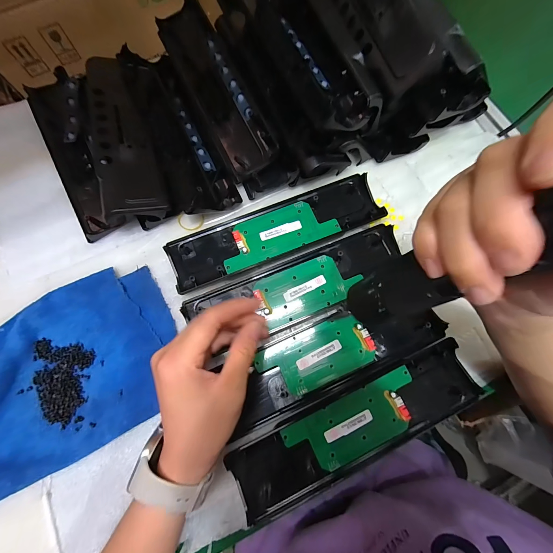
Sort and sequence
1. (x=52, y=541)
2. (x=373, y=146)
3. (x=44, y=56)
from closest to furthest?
(x=52, y=541) → (x=373, y=146) → (x=44, y=56)

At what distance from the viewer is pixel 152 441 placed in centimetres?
20.2

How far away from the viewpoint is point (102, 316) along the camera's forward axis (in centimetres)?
29.3

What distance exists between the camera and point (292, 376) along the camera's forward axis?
273 mm

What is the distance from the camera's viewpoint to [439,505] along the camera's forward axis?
228 mm

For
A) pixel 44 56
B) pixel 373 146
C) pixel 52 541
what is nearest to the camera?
pixel 52 541

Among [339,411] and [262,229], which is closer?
[339,411]

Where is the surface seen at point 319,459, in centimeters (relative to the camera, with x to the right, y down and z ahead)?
(4.0, 16.9, 25.4)

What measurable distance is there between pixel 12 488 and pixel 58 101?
16.87 inches

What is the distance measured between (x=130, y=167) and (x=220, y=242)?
0.414 feet

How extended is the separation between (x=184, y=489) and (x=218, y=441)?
3.9 cm

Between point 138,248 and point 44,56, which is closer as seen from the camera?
point 138,248

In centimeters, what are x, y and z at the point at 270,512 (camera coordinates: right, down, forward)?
(-0.6, 21.3, 24.7)

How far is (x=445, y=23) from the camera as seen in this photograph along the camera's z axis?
0.29 m

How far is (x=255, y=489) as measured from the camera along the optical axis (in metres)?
0.25

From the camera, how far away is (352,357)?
277mm

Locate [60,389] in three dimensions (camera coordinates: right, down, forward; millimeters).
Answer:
(-214, 113, 273)

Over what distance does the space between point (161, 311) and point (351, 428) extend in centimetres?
22.6

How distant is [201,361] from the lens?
0.19 metres

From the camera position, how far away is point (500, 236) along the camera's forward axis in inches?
4.05

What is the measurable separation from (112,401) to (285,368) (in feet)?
0.57
